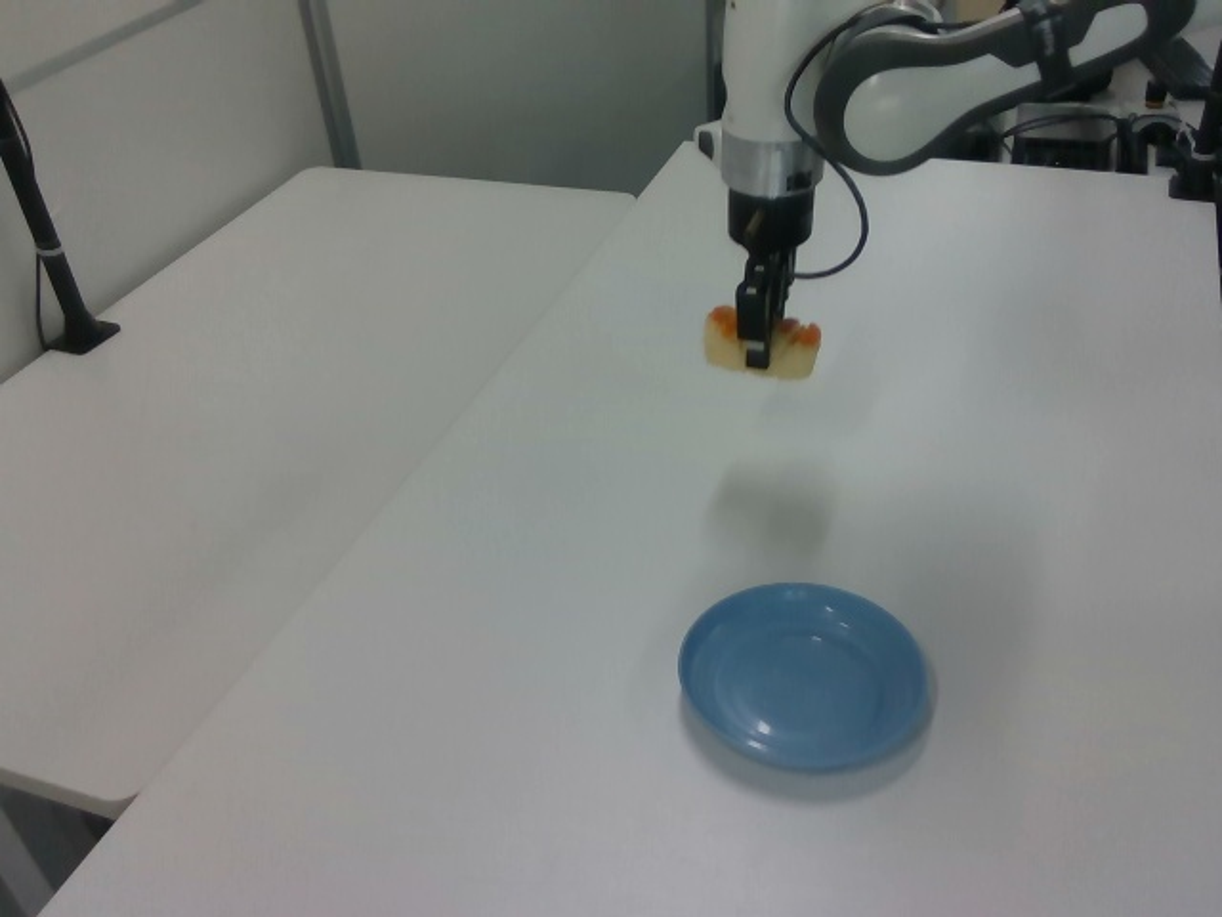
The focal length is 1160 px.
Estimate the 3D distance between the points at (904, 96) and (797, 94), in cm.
12.2
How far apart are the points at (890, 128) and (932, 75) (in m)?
0.044
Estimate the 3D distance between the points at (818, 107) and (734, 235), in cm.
18.0
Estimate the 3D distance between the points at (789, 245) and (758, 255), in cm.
2.7
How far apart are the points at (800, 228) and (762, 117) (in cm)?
11.1
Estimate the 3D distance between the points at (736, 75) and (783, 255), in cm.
18.8
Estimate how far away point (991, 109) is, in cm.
82.5
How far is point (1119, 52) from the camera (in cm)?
80.1
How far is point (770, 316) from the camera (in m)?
1.048
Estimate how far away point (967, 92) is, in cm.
81.6
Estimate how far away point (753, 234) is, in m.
1.002
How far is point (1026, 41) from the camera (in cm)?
79.7
